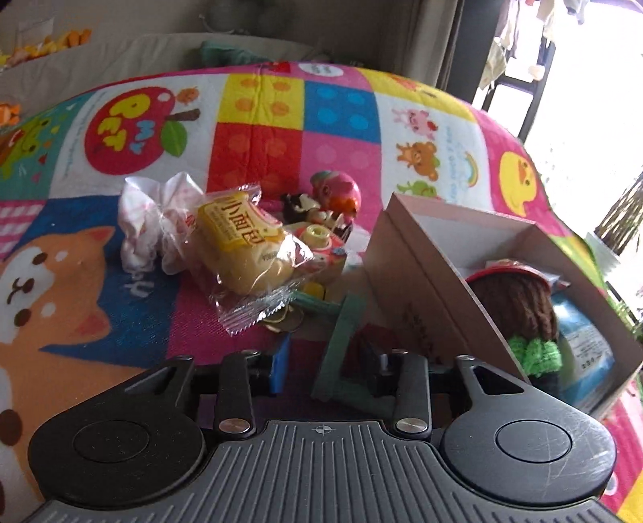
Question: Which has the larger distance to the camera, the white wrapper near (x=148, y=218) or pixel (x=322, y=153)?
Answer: pixel (x=322, y=153)

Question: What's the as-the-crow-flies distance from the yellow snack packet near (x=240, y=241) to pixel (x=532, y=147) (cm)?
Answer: approx. 287.6 centimeters

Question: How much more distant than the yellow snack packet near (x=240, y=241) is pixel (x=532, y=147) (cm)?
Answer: approx. 187.7 centimeters

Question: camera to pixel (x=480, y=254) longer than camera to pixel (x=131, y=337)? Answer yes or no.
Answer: yes

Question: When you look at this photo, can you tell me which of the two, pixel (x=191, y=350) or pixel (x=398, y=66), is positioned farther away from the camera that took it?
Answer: pixel (x=398, y=66)

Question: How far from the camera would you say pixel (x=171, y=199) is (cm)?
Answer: approx. 17.9 centimeters

